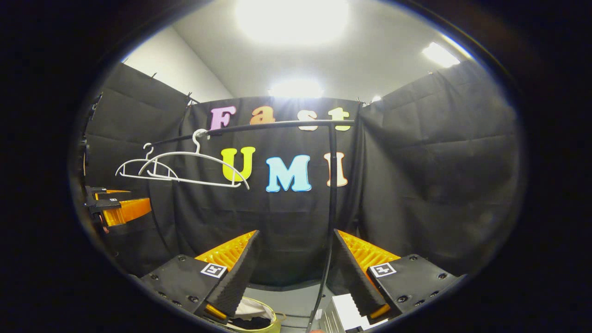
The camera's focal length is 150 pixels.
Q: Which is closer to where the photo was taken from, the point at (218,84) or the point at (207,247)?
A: The point at (207,247).
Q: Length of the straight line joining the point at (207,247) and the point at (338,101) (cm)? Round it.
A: Roughly 201 centimeters.
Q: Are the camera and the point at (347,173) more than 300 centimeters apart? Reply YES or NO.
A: NO.
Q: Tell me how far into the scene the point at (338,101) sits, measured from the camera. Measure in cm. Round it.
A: Roughly 129 centimeters.
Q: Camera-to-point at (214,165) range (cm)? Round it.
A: Roughly 113 centimeters.
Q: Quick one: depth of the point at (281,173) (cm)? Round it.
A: Roughly 115 centimeters.
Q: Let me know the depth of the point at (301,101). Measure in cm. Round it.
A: Roughly 128 centimeters.
